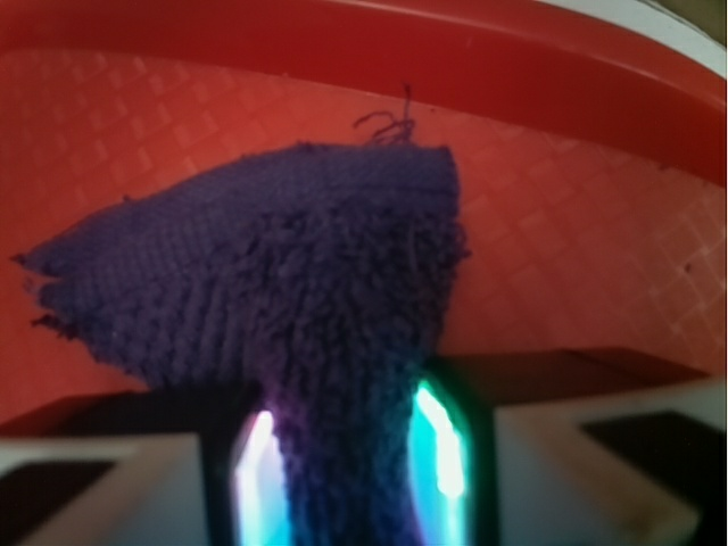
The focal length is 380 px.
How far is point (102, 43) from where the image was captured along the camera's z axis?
8.4cm

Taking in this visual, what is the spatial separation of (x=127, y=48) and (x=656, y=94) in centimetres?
11.5

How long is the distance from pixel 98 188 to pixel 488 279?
8.4cm

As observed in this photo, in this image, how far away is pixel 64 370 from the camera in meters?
0.069

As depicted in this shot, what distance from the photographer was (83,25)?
8.1 centimetres

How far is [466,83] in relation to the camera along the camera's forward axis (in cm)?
7.5

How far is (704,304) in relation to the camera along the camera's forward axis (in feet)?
0.237

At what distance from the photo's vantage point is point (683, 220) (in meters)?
0.075

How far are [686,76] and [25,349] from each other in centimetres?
14.3

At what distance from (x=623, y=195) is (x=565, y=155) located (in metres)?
0.015

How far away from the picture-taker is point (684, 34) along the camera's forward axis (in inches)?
3.55

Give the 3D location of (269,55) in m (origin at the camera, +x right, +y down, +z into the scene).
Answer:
(-0.017, -0.049, 0.080)

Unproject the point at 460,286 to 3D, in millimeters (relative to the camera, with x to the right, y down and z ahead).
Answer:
(22, 1, 73)

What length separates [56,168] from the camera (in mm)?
79

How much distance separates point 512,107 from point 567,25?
1.8 cm

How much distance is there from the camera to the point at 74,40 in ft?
0.277

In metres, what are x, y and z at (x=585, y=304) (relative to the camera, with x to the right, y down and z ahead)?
(0.047, 0.005, 0.072)

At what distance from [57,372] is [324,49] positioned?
0.084 m
